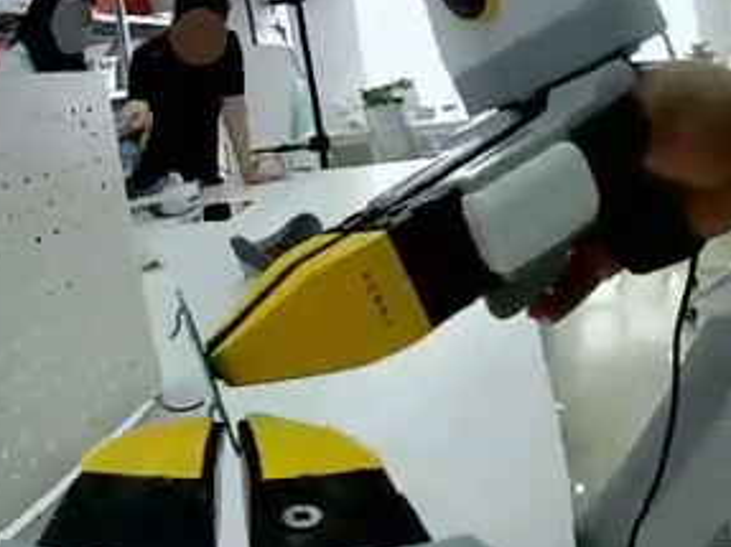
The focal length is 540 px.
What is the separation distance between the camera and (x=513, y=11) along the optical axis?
0.481 feet

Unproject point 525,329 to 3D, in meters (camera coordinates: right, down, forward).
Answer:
(0.207, 0.076, 0.668)

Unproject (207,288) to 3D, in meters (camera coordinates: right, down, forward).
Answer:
(-0.275, 0.030, 0.921)

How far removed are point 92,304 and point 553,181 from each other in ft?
1.511

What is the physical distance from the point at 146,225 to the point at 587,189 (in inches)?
58.19

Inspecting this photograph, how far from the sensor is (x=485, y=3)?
15.1 centimetres

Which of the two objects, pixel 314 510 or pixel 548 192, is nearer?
pixel 314 510

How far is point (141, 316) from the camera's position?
0.546 meters

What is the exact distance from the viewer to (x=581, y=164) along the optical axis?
0.388 feet

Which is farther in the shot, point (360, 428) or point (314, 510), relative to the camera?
point (360, 428)

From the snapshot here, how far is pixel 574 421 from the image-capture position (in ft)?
5.958

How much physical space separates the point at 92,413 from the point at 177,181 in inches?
49.07

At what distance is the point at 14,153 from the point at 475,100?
360 millimetres

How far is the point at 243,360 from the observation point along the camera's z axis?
0.118 meters

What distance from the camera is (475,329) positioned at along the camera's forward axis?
0.686 m

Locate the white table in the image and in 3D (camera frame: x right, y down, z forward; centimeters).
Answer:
(485, 421), at (12.1, 14.5, 50.5)

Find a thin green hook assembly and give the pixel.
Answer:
(212, 377)

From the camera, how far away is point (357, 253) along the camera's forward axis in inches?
4.53

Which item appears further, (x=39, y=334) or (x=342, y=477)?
(x=39, y=334)
